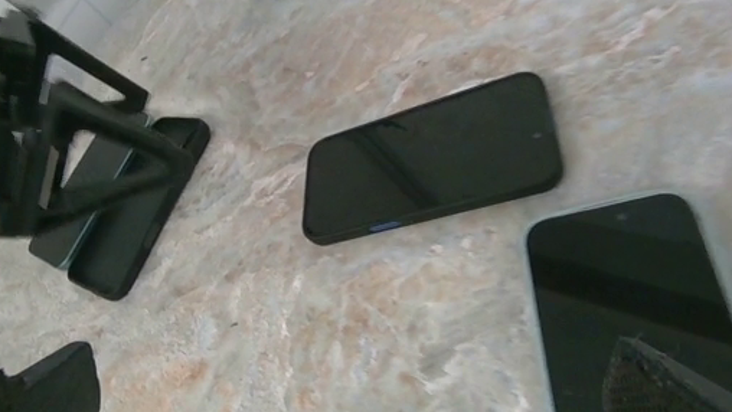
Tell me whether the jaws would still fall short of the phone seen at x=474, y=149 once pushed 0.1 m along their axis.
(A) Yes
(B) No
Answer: A
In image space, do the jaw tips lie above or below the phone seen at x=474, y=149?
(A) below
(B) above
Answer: A
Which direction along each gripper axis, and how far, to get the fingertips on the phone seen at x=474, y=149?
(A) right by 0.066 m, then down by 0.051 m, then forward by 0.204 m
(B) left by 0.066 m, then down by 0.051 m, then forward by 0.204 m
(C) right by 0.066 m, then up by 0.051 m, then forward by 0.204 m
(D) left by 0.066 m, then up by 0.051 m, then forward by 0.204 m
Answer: A
